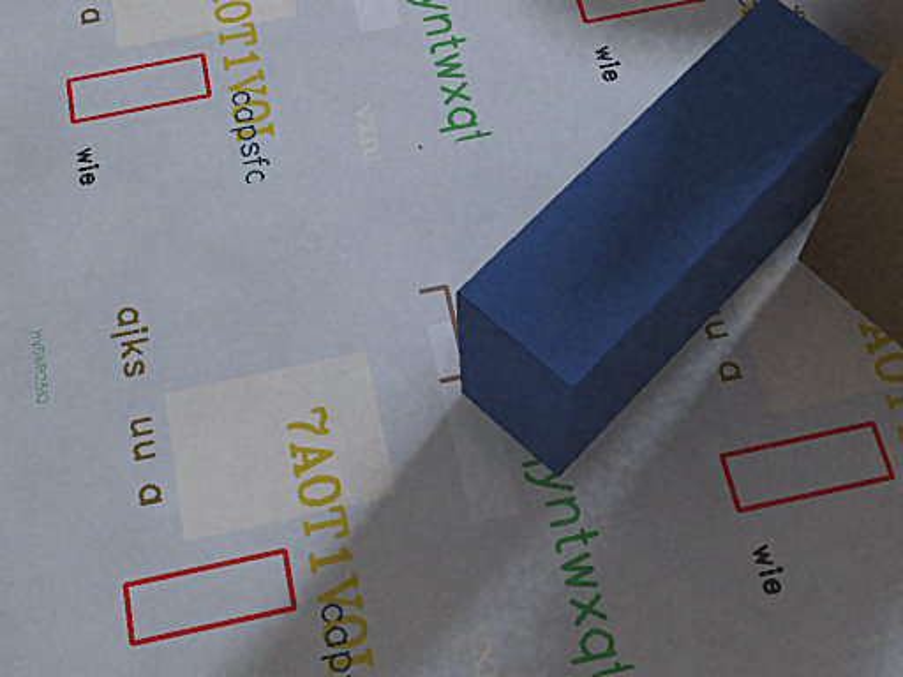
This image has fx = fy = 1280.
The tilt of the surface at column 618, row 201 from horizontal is 0 degrees.
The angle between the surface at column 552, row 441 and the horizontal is 90 degrees.
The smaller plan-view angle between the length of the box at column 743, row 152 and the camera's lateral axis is 46 degrees.
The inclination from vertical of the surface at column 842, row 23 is 0 degrees.
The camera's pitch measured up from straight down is 23 degrees.
